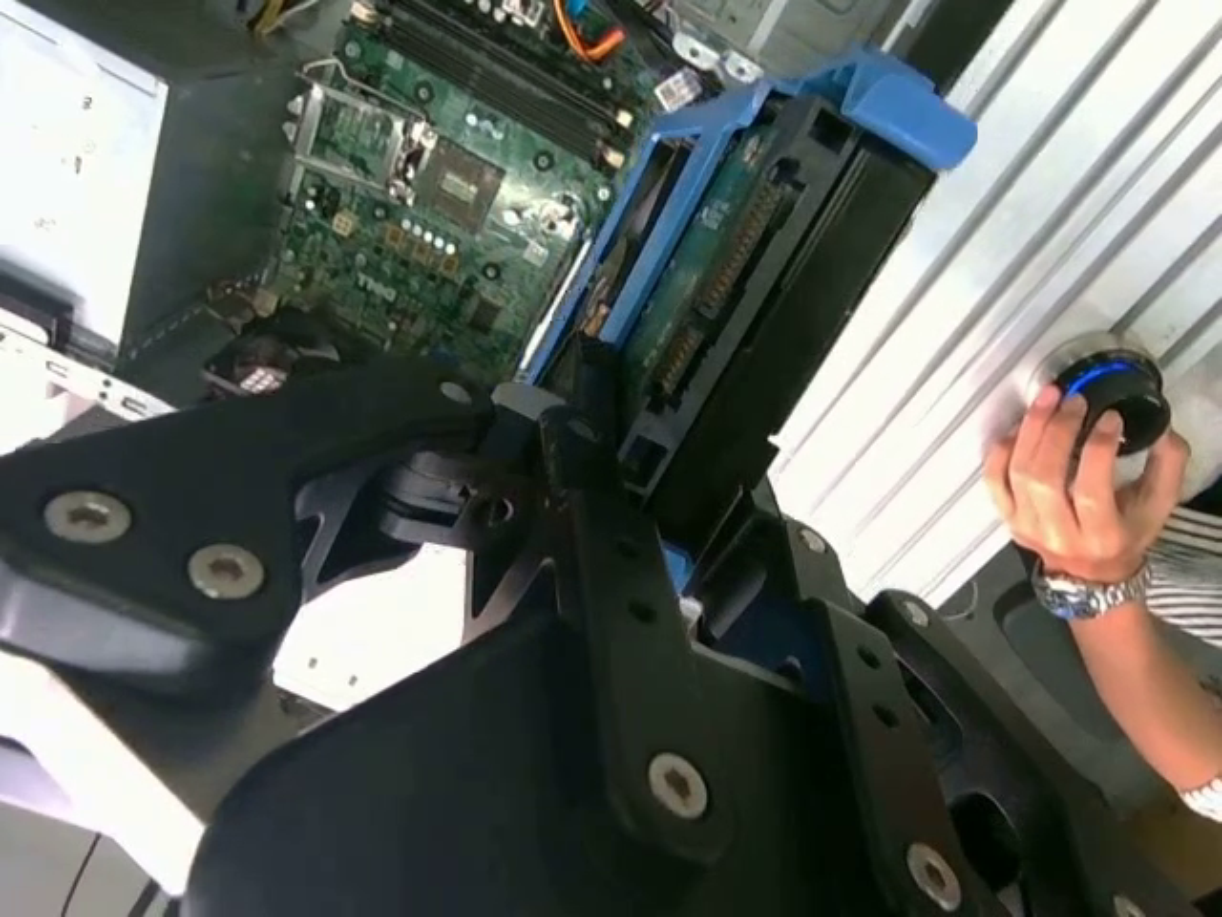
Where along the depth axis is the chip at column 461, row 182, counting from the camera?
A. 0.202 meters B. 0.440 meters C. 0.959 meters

B

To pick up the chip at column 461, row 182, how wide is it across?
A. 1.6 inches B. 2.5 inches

A

